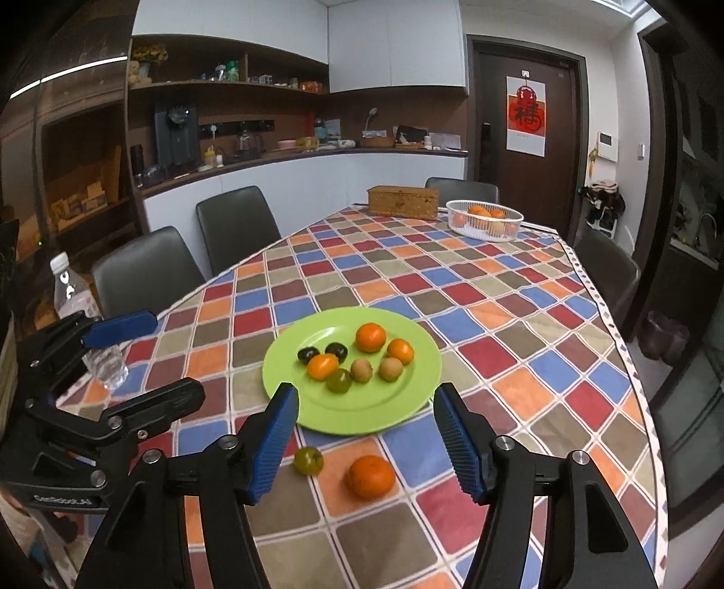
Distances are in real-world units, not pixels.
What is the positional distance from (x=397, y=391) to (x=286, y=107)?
2.282 m

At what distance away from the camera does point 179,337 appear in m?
0.409

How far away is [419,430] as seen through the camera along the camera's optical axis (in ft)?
0.889

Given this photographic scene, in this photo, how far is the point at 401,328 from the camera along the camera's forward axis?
392mm

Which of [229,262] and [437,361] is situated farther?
[229,262]

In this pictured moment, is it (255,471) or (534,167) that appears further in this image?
(534,167)

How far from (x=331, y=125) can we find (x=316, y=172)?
2.815ft

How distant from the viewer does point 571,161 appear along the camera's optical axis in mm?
1570

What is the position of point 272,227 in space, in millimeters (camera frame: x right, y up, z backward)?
(-443, 398, -1220)

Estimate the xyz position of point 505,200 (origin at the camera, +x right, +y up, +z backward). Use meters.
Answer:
(1.179, 0.950, -2.019)

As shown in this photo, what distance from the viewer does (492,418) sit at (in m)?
0.274

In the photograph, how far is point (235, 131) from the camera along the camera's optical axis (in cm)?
135.4

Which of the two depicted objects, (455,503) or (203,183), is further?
(203,183)

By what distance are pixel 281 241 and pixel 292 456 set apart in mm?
668

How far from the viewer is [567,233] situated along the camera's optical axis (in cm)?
180.5

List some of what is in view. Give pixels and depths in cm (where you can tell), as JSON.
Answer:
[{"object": "plastic water bottle", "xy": [73, 293]}, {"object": "green tomato", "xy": [309, 460], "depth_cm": 22.2}, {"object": "green plate", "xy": [407, 399], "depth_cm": 28.7}, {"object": "wicker box", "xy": [402, 203], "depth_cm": 93.6}, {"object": "orange", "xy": [371, 476], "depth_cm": 20.0}, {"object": "white basket", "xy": [484, 220], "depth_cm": 73.8}]

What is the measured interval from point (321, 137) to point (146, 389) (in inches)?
95.00

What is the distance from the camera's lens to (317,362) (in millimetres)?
318
